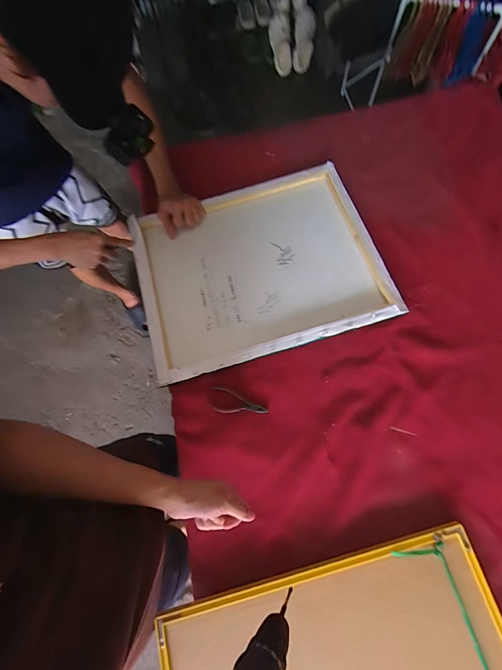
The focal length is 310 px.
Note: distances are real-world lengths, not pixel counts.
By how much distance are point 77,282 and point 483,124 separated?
5.395ft

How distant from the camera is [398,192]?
737mm

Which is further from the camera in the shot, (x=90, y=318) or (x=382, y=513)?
(x=90, y=318)

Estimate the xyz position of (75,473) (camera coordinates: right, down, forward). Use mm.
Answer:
(-227, 179, 395)

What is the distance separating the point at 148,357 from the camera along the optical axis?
1.396m

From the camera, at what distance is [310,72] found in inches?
82.37

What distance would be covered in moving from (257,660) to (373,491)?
303mm

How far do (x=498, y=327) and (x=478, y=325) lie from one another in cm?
3.7

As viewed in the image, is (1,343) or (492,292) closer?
(492,292)

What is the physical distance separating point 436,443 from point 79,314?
4.950 feet

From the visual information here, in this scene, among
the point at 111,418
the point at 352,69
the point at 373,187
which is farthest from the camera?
the point at 352,69

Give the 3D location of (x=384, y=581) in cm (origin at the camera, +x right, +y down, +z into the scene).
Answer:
(20.6, 37.8, 47.0)

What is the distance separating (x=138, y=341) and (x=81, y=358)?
0.911 ft

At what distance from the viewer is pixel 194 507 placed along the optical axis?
423mm

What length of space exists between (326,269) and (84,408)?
1236 millimetres

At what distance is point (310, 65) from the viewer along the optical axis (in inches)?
80.25

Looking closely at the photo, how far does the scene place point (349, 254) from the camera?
64.4cm

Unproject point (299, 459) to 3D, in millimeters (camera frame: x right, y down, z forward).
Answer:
(87, 224, 547)

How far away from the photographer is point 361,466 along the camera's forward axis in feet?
1.758

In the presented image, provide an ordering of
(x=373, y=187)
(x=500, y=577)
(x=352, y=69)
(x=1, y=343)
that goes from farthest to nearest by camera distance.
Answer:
(x=352, y=69) > (x=1, y=343) > (x=373, y=187) > (x=500, y=577)

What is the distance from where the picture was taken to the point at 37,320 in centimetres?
151.1

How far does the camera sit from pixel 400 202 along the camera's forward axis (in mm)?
730
